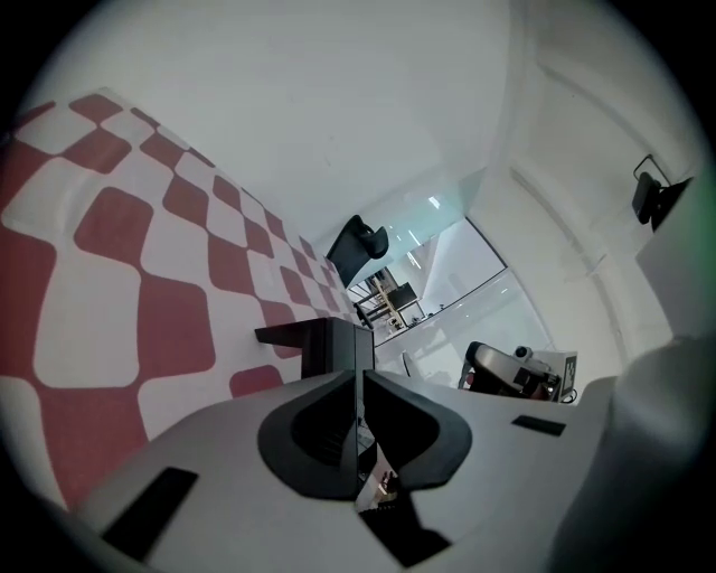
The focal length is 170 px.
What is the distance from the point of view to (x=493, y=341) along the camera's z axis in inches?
62.11

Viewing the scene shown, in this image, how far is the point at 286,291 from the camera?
10.63 inches

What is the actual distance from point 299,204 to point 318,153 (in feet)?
1.03

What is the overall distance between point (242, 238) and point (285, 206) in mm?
822

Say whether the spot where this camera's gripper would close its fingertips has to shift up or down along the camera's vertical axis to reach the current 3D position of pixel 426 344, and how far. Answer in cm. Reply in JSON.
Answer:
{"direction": "down", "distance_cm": 57.3}

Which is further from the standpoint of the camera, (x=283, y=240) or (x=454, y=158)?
(x=454, y=158)

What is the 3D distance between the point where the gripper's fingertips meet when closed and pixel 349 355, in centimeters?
4.2

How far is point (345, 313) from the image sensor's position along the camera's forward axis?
48.4 centimetres

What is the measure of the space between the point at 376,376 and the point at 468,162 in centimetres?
182.2

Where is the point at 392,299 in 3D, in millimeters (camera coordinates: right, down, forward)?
(582, 156, 2767)

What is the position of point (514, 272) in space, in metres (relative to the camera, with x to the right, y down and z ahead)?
(1.858, -0.208, 1.577)

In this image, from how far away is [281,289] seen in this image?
0.26 m

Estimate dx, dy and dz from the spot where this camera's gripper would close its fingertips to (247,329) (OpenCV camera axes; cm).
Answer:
(-12.4, -1.1, 5.0)

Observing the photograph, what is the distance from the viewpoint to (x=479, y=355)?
149mm

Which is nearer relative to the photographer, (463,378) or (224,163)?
(463,378)

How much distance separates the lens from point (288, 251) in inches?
13.96

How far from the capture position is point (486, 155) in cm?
107.8

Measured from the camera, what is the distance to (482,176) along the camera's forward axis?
1310mm

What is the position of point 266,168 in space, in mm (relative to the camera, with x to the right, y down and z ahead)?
(-434, -587, 656)

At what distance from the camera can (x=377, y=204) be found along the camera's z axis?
1.21m

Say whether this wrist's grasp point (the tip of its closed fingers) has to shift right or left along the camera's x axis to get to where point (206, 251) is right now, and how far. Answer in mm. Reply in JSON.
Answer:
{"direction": "left", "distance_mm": 177}

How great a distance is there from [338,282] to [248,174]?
0.69m

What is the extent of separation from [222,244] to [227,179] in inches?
7.65

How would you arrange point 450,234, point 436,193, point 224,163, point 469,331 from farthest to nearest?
1. point 450,234
2. point 469,331
3. point 436,193
4. point 224,163

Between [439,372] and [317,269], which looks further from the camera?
[439,372]

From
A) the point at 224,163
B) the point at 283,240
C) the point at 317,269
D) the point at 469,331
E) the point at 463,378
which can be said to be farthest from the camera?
the point at 469,331

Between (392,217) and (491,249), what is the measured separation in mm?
1383
